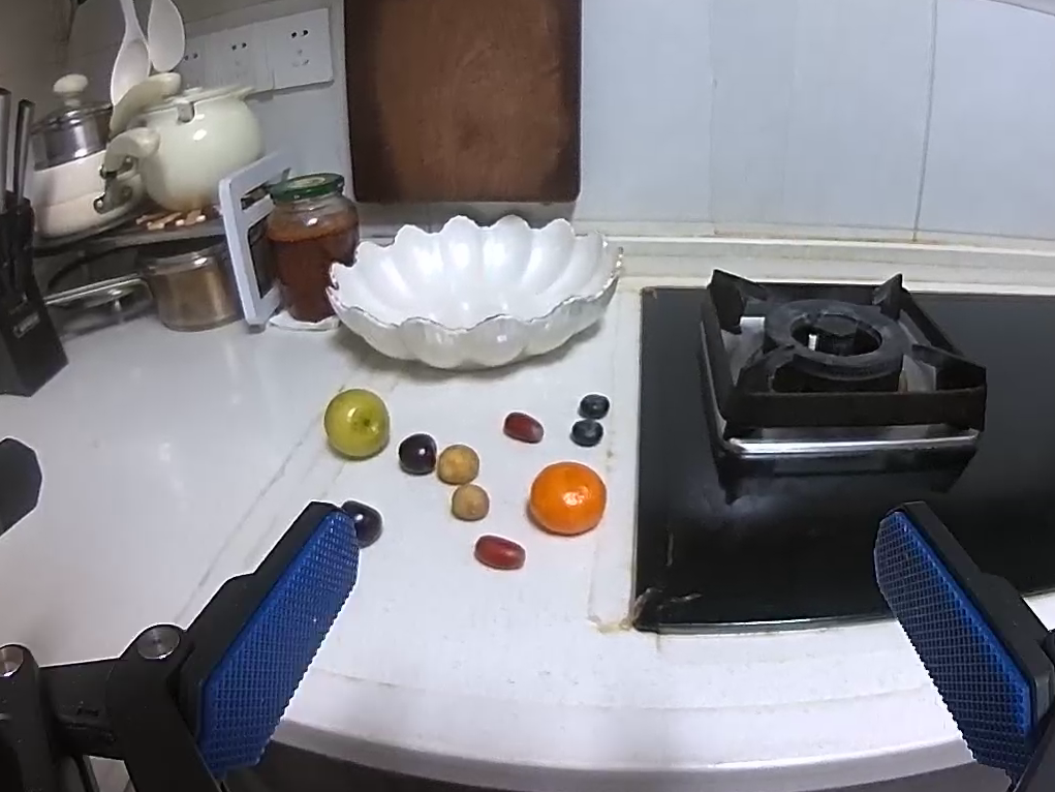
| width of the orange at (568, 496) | 4.6 cm |
